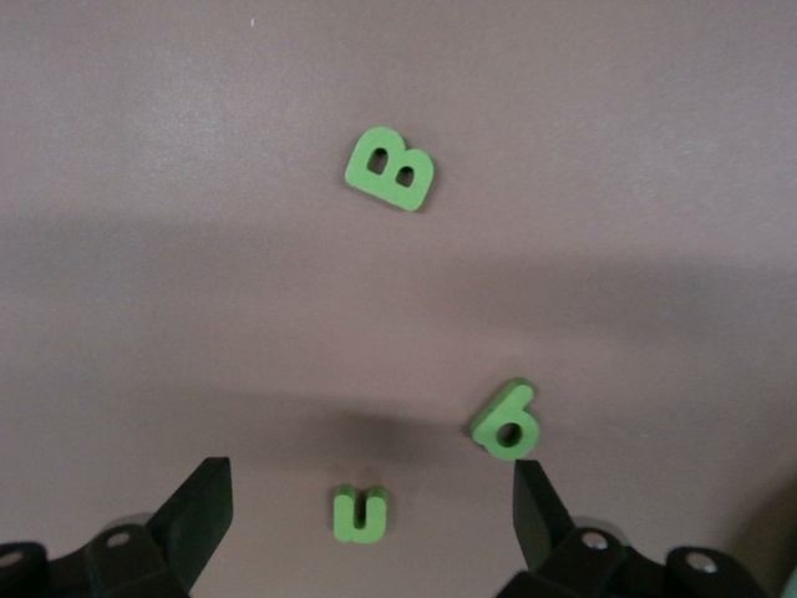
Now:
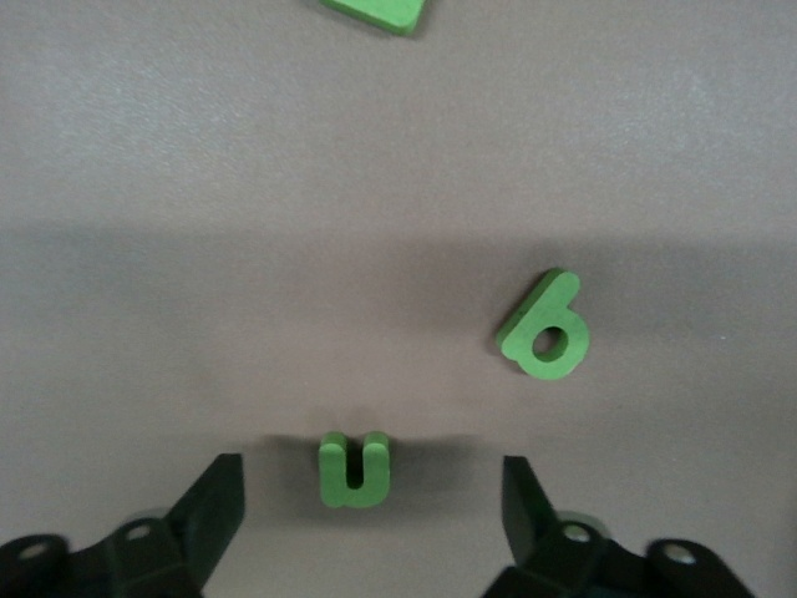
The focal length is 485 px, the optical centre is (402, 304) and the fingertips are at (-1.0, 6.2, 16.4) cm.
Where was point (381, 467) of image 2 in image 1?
[380, 514]
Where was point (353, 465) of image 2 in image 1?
[359, 511]
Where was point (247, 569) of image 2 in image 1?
[272, 582]
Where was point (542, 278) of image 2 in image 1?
[506, 385]
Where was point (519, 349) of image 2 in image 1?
[486, 437]
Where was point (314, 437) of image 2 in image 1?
[330, 487]
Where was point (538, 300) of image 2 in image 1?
[501, 403]
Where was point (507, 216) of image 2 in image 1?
[483, 337]
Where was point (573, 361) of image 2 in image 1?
[526, 448]
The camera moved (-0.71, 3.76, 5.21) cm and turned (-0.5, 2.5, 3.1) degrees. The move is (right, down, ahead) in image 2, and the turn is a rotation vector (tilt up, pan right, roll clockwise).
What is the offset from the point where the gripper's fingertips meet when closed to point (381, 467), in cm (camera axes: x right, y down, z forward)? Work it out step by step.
Match in image 1: (380, 514)
Lens distortion: small
With the camera's turn undone = (380, 514) rotated by (0.5, -2.5, -3.1) degrees = (370, 511)
Parallax in y = 511 − 467 = 44 px
Pixels from centre = 511 − 304 = 207 px
Depth = (focal length × move down − pixels from centre × move ahead) / parallax = (485 × 3.76 − 207 × 5.21) / 44 = (1823.6 − 1078.47) / 44 = 745.13 / 44 = 16.9 cm
Right of the camera = (x − centre x) × depth / focal length = (381 − 402) × 16.9 / 485 = -0.7 cm
Down from the camera = (y − centre y) × depth / focal length = (467 − 304) × 16.9 / 485 = 5.7 cm
Offset = (right, down, depth) − fingertips = (-0.7, 5.7, 16.9) − (-1.0, 6.2, 16.4) = (0.3, -0.5, 0.5) cm
Would the fingertips close on that exact spot? yes
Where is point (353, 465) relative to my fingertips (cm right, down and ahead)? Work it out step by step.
Match in image 1: (359, 511)
Lens distortion: small
With the camera's turn undone = (359, 511) rotated by (0.5, -2.5, -3.1) degrees = (349, 509)
Parallax in y = 509 − 465 = 44 px
Pixels from centre = 509 − 304 = 205 px
Depth = (focal length × move down − pixels from centre × move ahead) / parallax = (485 × 3.76 − 205 × 5.21) / 44 = (1823.6 − 1068.05) / 44 = 755.55 / 44 = 17.2 cm
Right of the camera = (x − centre x) × depth / focal length = (353 − 402) × 17.2 / 485 = -1.7 cm
Down from the camera = (y − centre y) × depth / focal length = (465 − 304) × 17.2 / 485 = 5.7 cm
Offset = (right, down, depth) − fingertips = (-1.7, 5.7, 17.2) − (-1.0, 6.2, 16.4) = (-0.7, -0.5, 0.8) cm
Would the fingertips close on that exact spot? maybe
